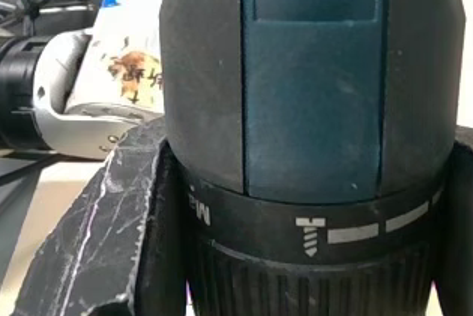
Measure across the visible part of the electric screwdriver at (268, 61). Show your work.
Physical size ≈ 3.6 cm
Endpoints: (164, 61), (460, 61)
Apparent size = 460 - 164 = 296 px
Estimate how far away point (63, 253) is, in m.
0.063
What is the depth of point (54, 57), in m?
0.276
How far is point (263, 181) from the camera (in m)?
0.069
